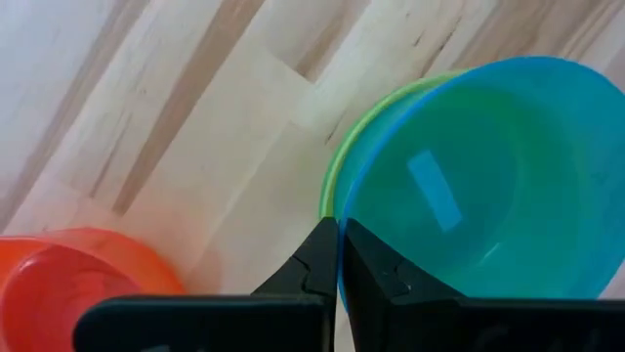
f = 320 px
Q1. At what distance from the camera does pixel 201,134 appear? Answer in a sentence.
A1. It's about 0.158 m away.

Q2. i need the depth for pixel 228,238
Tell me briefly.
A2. Roughly 0.167 m from the viewpoint.

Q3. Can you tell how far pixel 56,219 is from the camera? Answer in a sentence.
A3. I'd say 0.156 m.

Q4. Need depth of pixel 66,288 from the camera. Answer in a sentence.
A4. Pixel 66,288 sits about 0.160 m away.

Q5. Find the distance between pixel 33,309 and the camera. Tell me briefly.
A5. Somewhere near 0.160 m.

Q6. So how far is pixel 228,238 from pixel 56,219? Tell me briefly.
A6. roughly 0.085 m

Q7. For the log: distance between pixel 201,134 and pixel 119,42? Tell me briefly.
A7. Somewhere around 0.056 m.

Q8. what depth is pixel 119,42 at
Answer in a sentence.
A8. Its depth is about 0.148 m.

